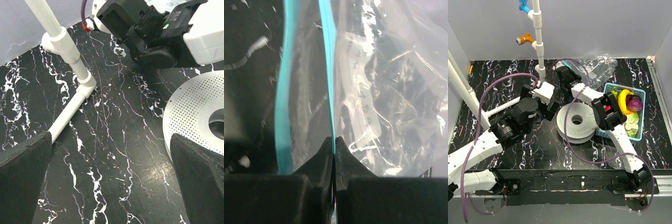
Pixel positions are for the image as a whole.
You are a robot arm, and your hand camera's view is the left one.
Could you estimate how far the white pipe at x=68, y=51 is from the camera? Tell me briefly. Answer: Somewhere near 36.1cm.
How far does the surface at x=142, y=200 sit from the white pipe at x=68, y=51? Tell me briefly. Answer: Roughly 30.0cm.
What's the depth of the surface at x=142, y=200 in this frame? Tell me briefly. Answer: About 36.1cm.
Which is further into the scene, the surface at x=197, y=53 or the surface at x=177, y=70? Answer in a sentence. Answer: I'd go with the surface at x=177, y=70.
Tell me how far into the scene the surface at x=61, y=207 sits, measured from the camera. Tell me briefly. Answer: Maybe 39.5cm.
